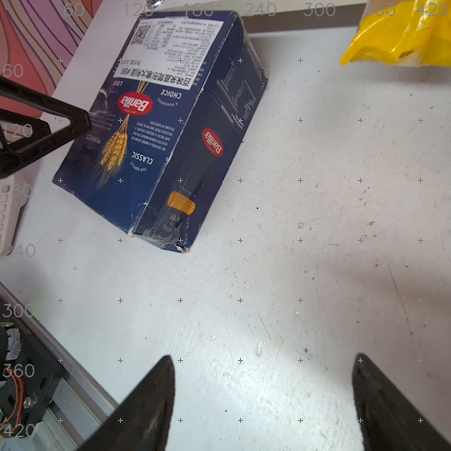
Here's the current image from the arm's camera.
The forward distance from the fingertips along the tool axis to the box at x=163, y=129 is 16.1 cm.
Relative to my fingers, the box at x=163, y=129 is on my left.
